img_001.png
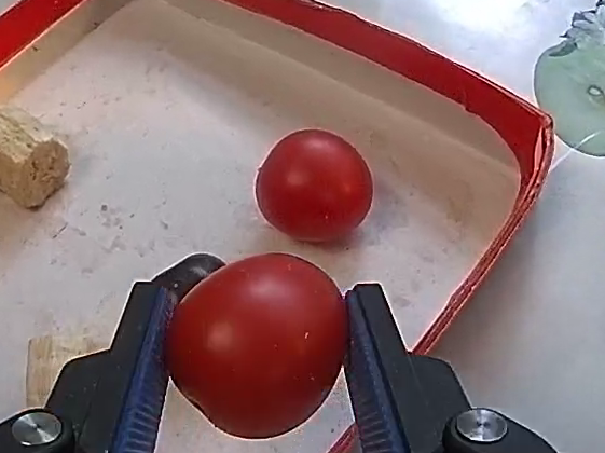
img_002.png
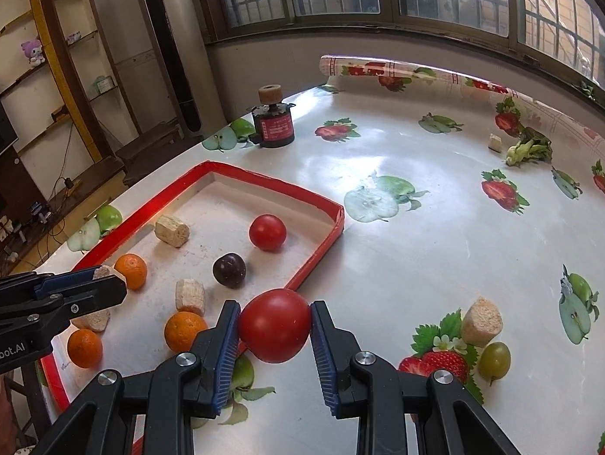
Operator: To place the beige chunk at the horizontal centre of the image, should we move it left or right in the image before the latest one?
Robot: Right.
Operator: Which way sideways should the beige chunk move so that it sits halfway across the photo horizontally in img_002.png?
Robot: Left.
